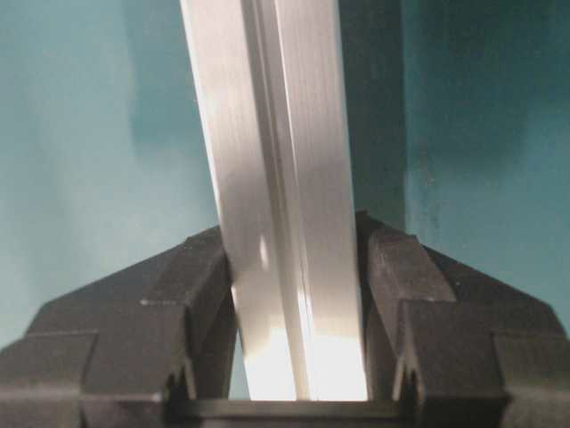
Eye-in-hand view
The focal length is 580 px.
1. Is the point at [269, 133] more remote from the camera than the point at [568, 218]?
No
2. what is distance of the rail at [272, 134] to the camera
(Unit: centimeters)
12.3 centimeters
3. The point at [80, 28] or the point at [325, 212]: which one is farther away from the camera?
The point at [80, 28]
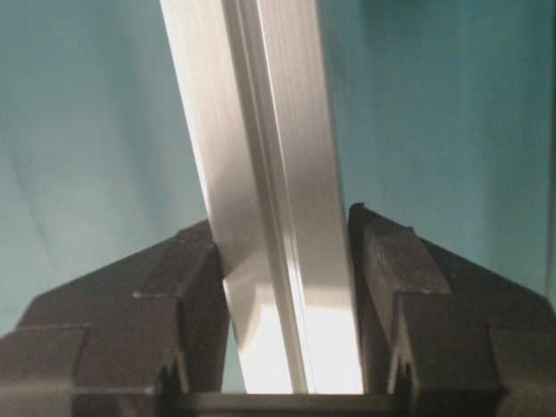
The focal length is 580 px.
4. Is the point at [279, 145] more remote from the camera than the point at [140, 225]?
No
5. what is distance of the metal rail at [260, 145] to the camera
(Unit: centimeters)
12.2 centimeters
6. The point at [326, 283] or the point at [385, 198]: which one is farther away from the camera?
The point at [385, 198]
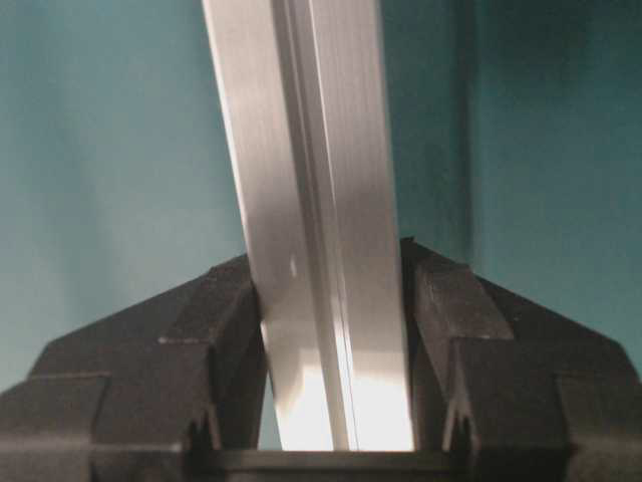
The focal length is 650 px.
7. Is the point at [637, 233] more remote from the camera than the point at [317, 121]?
Yes
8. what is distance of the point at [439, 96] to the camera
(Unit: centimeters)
20.0 centimeters
